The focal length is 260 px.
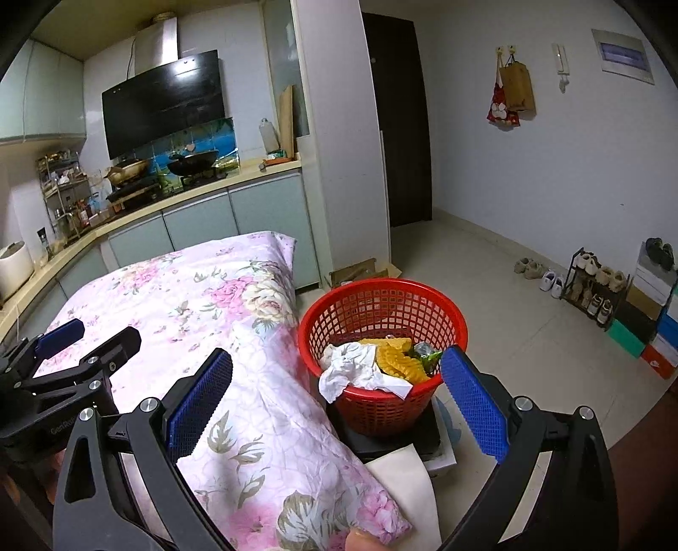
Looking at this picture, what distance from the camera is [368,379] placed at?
244 millimetres

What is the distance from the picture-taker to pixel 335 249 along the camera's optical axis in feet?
3.968

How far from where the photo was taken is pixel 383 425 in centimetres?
30.0

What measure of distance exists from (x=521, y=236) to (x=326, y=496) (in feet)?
6.697

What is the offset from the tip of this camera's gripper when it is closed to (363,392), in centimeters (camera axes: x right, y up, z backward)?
(2.5, -7.1, -9.8)

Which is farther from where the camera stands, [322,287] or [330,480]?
[322,287]

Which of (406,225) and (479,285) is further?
(406,225)

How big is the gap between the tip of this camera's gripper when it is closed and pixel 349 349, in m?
0.189

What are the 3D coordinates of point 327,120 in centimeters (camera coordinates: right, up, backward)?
(-3.7, 64.1, -91.8)

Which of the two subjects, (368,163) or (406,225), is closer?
(368,163)

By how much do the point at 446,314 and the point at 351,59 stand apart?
1090 mm

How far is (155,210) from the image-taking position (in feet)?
3.359

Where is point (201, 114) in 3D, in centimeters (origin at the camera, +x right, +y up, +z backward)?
(-83.5, 101.7, -122.6)

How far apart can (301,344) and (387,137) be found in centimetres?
208.6

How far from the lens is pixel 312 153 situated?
101.1 centimetres

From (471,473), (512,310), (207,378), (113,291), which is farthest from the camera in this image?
(512,310)

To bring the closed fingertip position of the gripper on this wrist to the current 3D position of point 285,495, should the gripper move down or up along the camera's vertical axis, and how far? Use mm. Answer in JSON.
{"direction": "down", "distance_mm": 120}

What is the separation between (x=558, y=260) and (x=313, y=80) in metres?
1.804

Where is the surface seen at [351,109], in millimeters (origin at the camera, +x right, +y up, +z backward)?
(65, 704, -928)

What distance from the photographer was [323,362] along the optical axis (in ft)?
1.036

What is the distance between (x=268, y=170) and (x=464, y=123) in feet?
5.204

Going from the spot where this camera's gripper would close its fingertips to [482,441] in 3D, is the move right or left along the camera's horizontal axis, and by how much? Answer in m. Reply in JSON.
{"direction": "right", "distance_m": 0.047}

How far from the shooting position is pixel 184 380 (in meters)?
0.078

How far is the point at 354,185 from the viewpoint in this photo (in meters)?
1.092

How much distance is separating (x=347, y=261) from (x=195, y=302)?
94.4 centimetres

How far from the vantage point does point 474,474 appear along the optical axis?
0.561m

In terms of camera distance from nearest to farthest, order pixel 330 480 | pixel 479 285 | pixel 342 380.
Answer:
1. pixel 330 480
2. pixel 342 380
3. pixel 479 285
